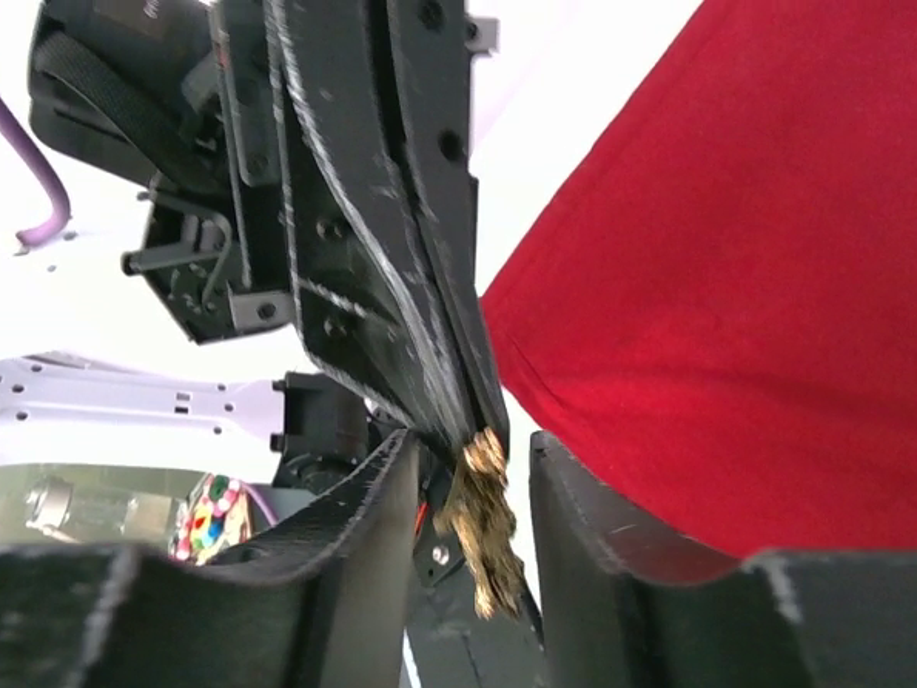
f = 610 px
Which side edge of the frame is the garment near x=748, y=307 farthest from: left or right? left
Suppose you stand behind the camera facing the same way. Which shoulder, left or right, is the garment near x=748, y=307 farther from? left
